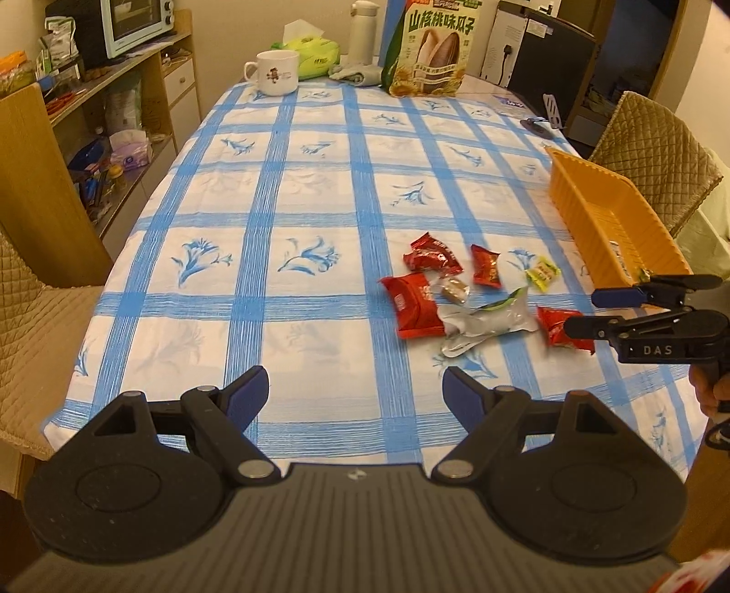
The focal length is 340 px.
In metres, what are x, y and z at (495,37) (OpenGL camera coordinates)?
(0.548, 0.982, -0.980)

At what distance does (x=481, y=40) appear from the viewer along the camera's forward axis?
1058 mm

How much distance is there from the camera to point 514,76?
91.2cm

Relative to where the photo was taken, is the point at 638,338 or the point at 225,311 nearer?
the point at 638,338

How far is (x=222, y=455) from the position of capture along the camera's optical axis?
2.47 inches

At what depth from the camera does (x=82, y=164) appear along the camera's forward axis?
2.541 ft

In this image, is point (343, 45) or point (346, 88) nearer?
point (346, 88)

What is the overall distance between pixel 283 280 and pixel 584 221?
0.368 metres

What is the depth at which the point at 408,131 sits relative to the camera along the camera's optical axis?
524 mm

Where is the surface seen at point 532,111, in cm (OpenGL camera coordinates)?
(47.4, 47.5, -73.4)

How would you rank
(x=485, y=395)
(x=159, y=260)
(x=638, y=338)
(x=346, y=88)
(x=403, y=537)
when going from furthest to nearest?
(x=346, y=88) > (x=159, y=260) > (x=638, y=338) > (x=485, y=395) > (x=403, y=537)

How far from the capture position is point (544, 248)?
0.378 metres

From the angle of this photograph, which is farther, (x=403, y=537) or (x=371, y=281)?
(x=371, y=281)

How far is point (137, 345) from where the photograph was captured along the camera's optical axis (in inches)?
9.80

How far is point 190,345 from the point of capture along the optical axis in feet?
0.842

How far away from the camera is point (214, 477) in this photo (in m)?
0.054

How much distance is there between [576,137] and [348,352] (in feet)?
11.384

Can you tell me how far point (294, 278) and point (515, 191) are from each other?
1.150 ft

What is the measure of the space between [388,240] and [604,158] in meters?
1.015

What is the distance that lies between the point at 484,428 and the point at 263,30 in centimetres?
149.7

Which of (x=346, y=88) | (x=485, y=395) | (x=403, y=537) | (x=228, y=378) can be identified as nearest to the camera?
(x=403, y=537)

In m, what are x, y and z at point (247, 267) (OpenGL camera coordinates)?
(-0.103, 0.021, -0.313)

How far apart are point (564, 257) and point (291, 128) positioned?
44.0 cm
